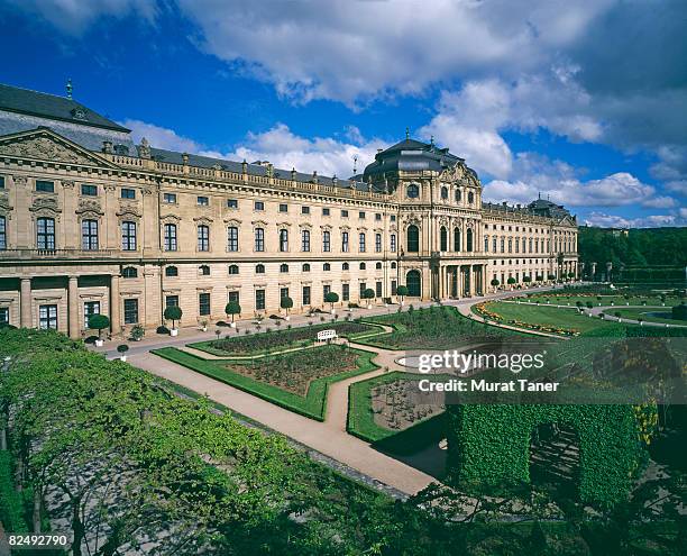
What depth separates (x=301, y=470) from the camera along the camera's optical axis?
1003 cm

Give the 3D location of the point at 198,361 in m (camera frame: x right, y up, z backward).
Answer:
(-9.39, -5.36, -28.23)

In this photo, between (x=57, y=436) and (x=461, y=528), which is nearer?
(x=461, y=528)

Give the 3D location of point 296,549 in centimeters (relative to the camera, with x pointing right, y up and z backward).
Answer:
(-75, -437, -704)

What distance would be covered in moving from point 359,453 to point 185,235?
1197 inches

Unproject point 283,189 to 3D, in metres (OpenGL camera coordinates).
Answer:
(-6.44, 9.50, -46.84)

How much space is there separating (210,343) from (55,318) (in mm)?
11768

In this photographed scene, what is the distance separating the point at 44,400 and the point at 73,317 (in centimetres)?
2422

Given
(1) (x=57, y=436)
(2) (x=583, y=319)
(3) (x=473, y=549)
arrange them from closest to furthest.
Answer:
(3) (x=473, y=549) → (1) (x=57, y=436) → (2) (x=583, y=319)

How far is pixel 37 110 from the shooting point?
108 feet

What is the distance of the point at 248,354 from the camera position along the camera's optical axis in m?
29.8

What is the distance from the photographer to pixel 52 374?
13758 millimetres

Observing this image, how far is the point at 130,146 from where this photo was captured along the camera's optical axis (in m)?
38.3

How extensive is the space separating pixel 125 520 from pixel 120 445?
6.01ft

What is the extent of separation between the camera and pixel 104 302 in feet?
116

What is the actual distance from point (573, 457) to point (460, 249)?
5205 centimetres

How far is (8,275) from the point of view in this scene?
99.2ft

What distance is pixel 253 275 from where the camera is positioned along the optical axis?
44906mm

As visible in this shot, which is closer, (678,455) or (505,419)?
(505,419)

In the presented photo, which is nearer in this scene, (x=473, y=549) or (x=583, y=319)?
(x=473, y=549)

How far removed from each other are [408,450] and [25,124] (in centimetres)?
3482

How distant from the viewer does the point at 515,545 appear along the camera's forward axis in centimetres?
646

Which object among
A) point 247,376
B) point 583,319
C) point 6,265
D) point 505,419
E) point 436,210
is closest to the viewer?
point 505,419
